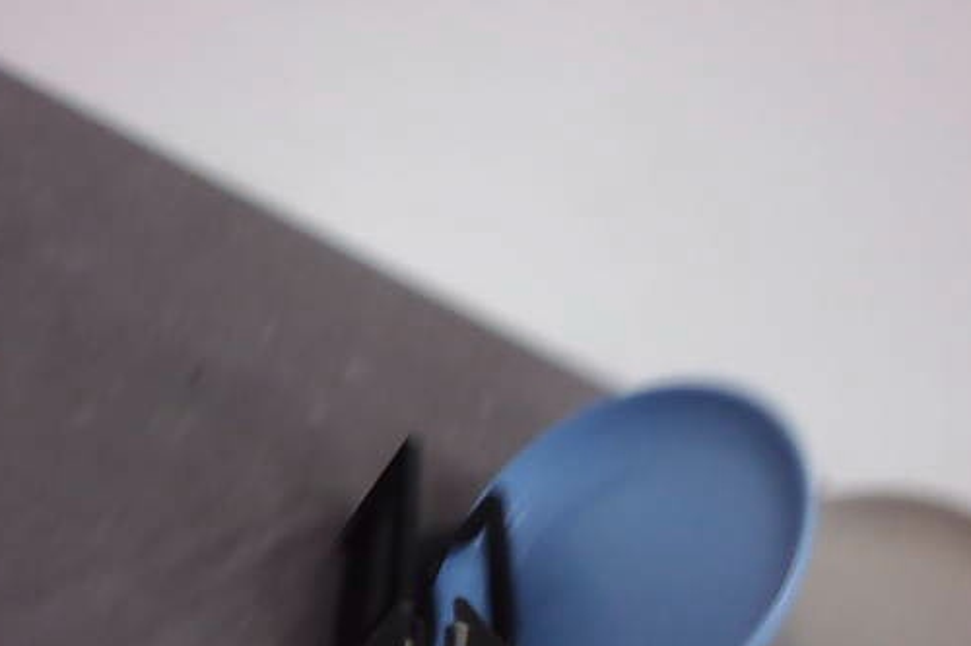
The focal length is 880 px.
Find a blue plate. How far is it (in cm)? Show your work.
Position in the image: (661, 511)
Opposite edges: (516, 639), (801, 454)
Size in pixels = √((801 - 516)² + (639 - 454)²) = 340 px
Actual size ≈ 15.2 cm
Depth = focal length · actual size / size in pixels = 880 · 15.2 / 340 = 39.3 cm
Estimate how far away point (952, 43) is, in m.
0.659
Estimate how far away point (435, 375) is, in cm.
75.7
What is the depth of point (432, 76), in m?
0.691
